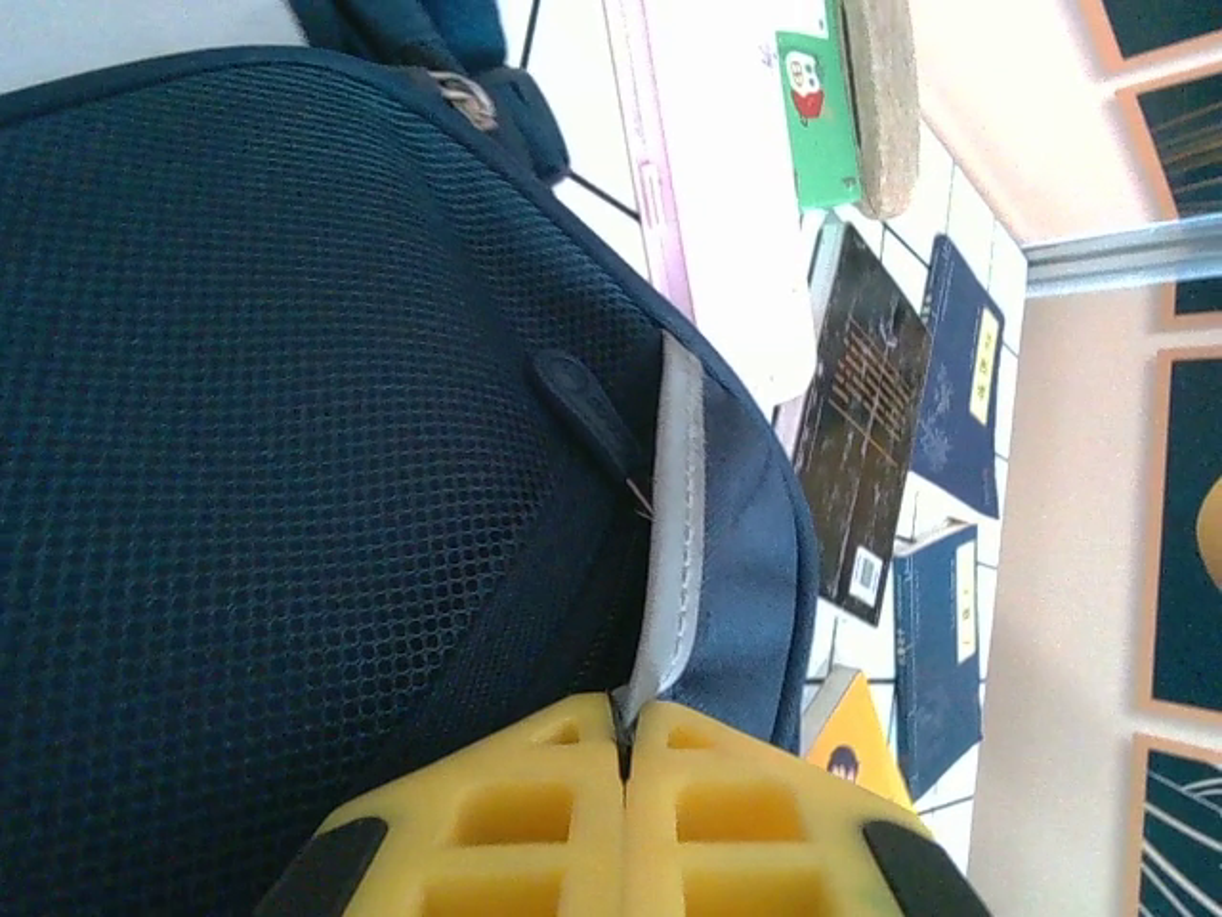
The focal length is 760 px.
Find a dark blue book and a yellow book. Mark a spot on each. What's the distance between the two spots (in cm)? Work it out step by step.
Dark blue book: at (936, 568), depth ≈ 55.8 cm
Yellow book: at (842, 730), depth ≈ 44.9 cm
Difference in the image plane ≈ 13.2 cm
Depth difference = 55.8 - 44.9 = 10.9 cm
Distance = √(difference in the image plane² + depth difference²) = √(13.2² + 10.9²) = 17.1 cm
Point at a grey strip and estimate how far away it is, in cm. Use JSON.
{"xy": [676, 543], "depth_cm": 9.9}
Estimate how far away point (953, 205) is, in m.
0.59
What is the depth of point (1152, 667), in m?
0.66
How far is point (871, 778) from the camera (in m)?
0.48
